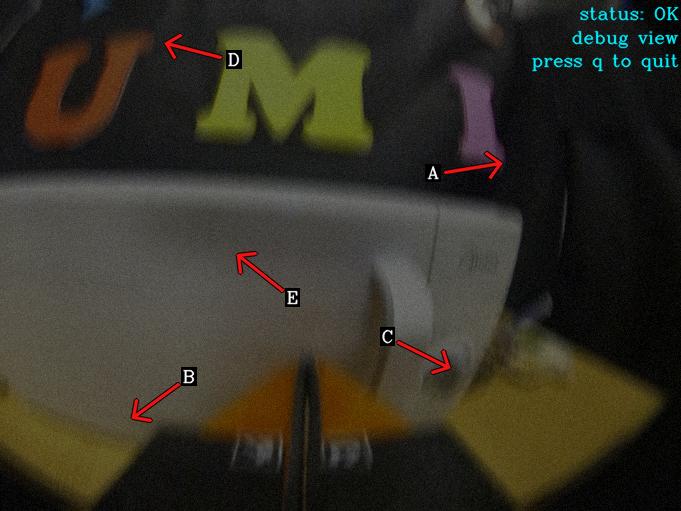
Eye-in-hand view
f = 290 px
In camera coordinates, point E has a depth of 11.1 cm.
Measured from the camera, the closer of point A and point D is point D.
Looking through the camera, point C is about 15.6 cm away.
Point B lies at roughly 12.2 cm from the camera.
